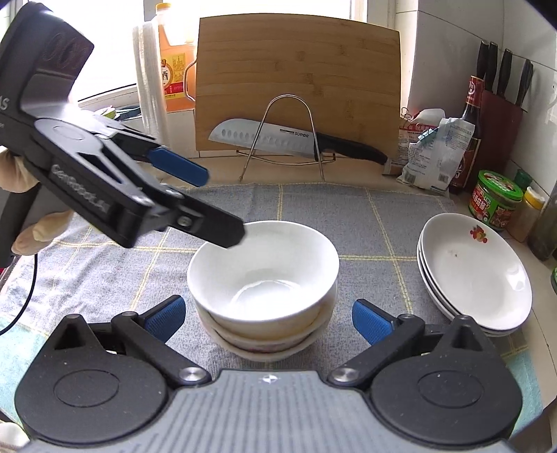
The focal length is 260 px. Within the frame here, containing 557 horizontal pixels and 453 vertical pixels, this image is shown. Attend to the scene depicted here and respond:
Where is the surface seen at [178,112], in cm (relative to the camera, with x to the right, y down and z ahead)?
(-18.1, -25.4, 45.0)

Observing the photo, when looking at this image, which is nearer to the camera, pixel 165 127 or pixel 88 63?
pixel 165 127

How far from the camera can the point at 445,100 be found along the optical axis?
1.294 feet

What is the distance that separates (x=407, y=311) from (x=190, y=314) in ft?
0.748

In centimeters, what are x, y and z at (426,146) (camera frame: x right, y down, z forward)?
(28.3, -16.9, 38.6)

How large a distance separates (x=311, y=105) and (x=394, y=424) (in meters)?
0.427

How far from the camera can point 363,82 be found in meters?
0.357

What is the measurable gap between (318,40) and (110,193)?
42.3 centimetres

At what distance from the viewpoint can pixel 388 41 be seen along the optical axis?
12.52 inches

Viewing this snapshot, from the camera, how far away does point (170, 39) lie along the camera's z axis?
36.3cm

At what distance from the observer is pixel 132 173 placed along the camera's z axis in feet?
0.338

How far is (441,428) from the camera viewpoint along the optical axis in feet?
0.104

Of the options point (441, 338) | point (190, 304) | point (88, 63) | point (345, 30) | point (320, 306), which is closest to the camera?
point (441, 338)

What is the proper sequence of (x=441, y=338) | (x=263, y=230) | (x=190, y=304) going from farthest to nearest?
1. (x=190, y=304)
2. (x=263, y=230)
3. (x=441, y=338)

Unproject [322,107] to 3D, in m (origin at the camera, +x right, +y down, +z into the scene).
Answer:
(0.087, -0.216, 0.378)

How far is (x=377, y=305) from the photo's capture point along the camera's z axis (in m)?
0.253

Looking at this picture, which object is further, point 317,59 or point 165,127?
point 165,127

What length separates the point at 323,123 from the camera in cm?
38.9

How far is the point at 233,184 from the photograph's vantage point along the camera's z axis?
0.432 m

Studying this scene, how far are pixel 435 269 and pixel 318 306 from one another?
202 mm

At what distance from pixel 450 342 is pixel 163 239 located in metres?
0.336

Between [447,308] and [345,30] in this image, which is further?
[345,30]

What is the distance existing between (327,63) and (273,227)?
0.329 metres
